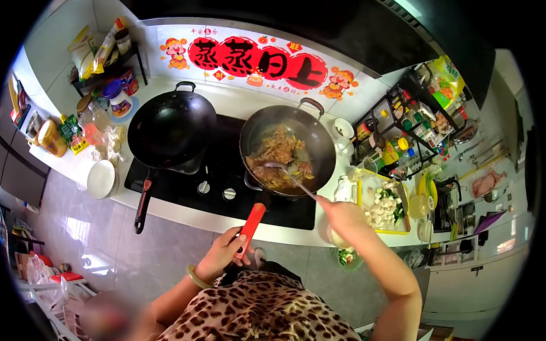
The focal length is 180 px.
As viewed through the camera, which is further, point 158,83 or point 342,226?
point 158,83

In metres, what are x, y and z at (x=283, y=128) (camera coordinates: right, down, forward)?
(0.039, -0.158, 0.670)

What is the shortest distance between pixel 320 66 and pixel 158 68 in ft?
2.357

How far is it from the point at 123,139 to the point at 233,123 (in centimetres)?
56.9

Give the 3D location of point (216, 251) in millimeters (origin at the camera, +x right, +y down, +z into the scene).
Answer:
(-116, 170, 335)

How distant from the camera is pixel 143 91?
699 mm

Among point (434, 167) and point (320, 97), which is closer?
point (320, 97)

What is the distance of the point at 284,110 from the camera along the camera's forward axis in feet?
1.775

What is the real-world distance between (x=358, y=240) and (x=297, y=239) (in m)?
0.326

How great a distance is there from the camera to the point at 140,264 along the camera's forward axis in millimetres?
1022

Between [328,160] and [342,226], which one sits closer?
[342,226]

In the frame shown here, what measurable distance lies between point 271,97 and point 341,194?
525 mm

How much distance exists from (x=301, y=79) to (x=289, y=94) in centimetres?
10.3

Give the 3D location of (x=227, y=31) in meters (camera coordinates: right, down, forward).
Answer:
(-0.154, -0.494, 0.482)

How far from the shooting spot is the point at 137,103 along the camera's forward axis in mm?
627

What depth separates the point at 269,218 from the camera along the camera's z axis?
0.751 meters

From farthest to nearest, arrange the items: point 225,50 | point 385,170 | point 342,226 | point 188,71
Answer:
point 385,170 → point 188,71 → point 225,50 → point 342,226

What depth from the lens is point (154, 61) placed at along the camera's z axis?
0.567 meters

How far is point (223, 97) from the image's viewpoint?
2.467 ft

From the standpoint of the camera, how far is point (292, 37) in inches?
17.11

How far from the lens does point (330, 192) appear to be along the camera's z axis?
0.727 m

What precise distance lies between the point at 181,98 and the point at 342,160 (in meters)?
0.726

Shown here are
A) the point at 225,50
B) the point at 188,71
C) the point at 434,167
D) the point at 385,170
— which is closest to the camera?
the point at 225,50
